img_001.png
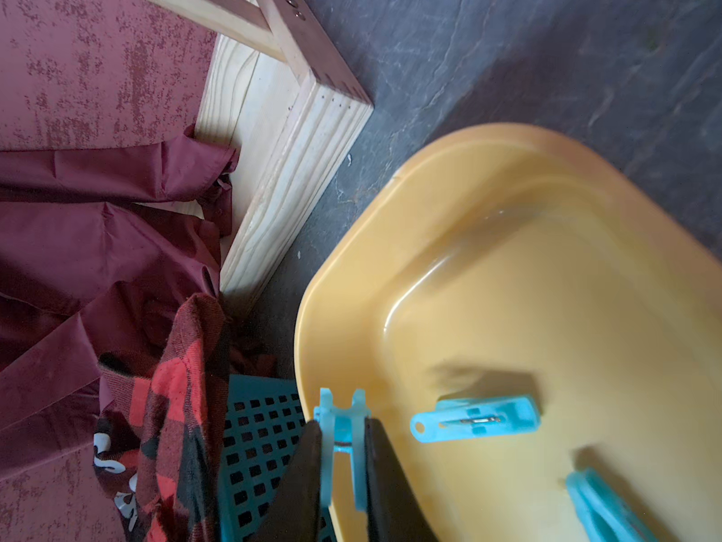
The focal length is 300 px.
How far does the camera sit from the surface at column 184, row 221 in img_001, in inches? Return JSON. {"result_in": 14.8}
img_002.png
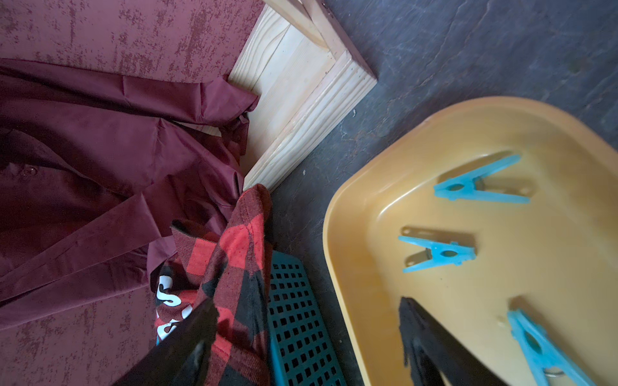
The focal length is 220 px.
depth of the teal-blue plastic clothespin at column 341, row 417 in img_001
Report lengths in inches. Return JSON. {"result_in": 3.9}
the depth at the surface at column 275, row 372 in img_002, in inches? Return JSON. {"result_in": 6.4}
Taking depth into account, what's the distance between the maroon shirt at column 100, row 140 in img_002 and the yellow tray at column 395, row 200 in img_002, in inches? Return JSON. {"result_in": 17.5}
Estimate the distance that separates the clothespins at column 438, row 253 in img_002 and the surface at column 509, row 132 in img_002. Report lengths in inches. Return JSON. {"result_in": 3.6}
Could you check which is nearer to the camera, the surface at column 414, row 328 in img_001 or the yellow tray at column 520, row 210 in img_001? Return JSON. {"result": "yellow tray at column 520, row 210 in img_001"}
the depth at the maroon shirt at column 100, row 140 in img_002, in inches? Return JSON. {"result_in": 13.6}
